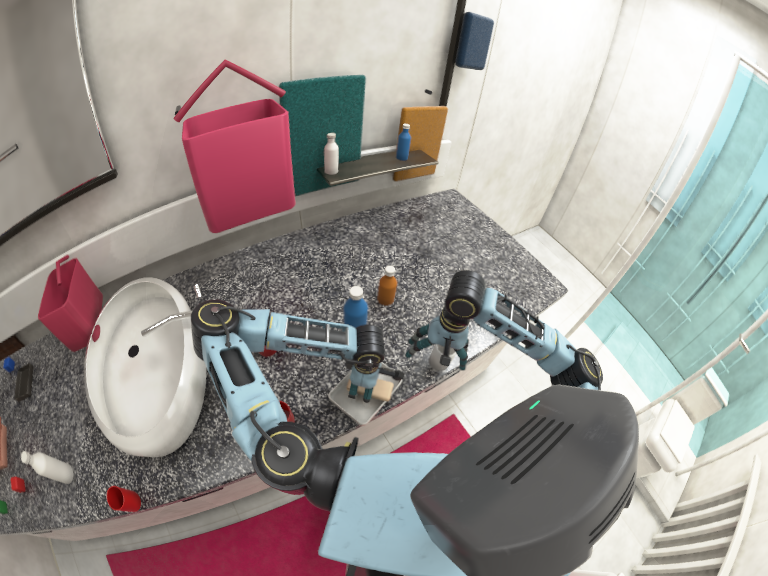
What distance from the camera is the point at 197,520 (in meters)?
1.02

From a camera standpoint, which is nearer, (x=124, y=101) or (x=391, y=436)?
(x=124, y=101)

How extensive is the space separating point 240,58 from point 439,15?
82.5 centimetres

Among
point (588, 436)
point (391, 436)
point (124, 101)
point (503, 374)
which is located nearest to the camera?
point (588, 436)

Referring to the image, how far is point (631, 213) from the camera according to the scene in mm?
1958

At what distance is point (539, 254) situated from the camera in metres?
2.60

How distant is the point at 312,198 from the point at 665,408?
2.40 meters

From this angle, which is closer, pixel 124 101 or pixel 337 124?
pixel 124 101

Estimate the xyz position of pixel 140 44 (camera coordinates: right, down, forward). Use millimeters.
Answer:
(-729, -729, 481)

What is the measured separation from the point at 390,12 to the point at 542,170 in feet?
6.28

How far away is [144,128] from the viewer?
0.68 meters

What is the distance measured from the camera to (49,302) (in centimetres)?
57.3

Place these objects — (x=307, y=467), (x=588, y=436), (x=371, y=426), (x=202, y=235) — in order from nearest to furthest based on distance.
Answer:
(x=588, y=436) < (x=307, y=467) < (x=202, y=235) < (x=371, y=426)

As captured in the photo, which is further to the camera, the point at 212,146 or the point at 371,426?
the point at 371,426

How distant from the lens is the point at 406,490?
291 mm

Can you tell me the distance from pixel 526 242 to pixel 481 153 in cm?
133.4

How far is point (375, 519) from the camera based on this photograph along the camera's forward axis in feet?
0.87

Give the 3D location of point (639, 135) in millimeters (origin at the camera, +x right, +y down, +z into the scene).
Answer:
(2064, -1232, 1612)

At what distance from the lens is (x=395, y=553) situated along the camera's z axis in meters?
0.24

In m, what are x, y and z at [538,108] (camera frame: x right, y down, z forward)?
(1.043, -1.212, 1.616)

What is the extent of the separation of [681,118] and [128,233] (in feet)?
11.09

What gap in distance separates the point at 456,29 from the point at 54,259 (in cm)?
188.2

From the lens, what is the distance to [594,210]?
2.29m
